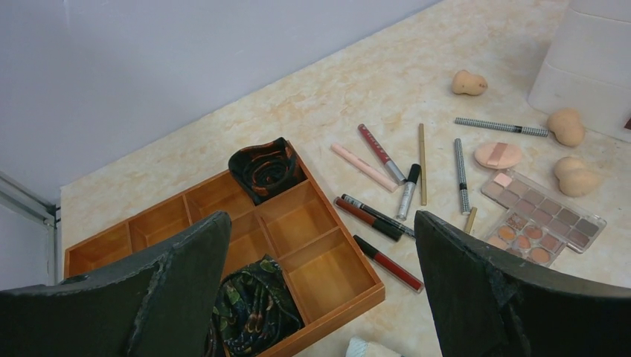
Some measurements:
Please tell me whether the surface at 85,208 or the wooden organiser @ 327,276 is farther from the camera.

surface at 85,208

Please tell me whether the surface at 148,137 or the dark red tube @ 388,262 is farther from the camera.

surface at 148,137

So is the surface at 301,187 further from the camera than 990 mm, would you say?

No.

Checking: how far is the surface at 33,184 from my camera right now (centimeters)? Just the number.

55.4

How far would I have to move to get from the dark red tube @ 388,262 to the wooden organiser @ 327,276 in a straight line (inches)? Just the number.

3.0

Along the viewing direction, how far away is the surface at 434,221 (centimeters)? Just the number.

12.8

